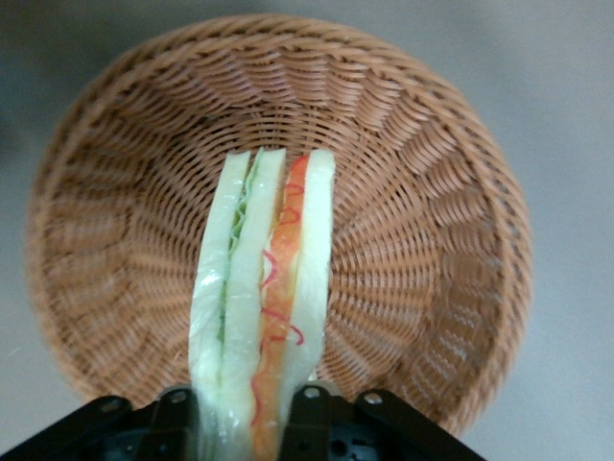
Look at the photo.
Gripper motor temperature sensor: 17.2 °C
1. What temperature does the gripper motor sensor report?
17.2 °C
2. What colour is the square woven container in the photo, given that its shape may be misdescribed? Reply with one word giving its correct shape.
Round
3. At what distance from the camera does the sandwich at (259, 298) appear (cm)? A rough figure will do. Just the number.
13
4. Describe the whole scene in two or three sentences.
A wrapped sandwich with pale bread and orange and green layers is seen over a round, brown wicker basket. Two black gripper fingers are visible at the bottom of the view. The surface around the basket is plain and greyish.
5. Estimate the true distance between the sandwich at (259, 298) and the basket at (432, 192). (in cm) A rough figure will do. Just the number.
15
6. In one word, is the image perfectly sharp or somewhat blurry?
Blurry
7. Could you estimate how far the basket at (432, 192) is from the camera (cm)? A rough figure will do. Just the number.
23
8. Estimate the distance from the camera to the surface at (545, 399). (in cm) A rough figure will do. Just the number.
27
